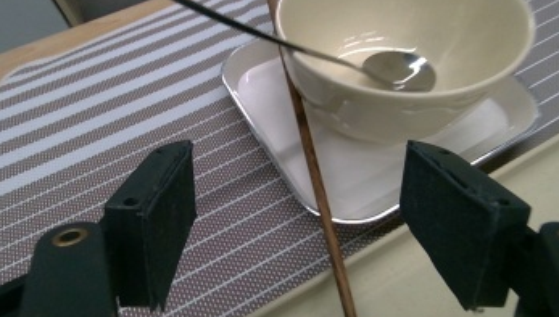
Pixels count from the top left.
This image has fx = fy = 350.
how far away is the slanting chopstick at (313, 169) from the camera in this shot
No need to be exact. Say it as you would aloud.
One hundred seventy-four millimetres

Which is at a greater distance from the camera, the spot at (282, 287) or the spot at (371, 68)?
The spot at (371, 68)

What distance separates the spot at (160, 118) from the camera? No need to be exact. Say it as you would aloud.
Two hundred thirty-two millimetres

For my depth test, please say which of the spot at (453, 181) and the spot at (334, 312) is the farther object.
The spot at (334, 312)

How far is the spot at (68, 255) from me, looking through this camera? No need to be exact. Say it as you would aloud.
Sixty millimetres

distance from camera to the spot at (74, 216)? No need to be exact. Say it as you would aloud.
One hundred ninety-three millimetres

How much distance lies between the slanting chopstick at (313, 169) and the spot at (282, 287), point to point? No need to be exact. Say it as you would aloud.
Fifty-eight millimetres

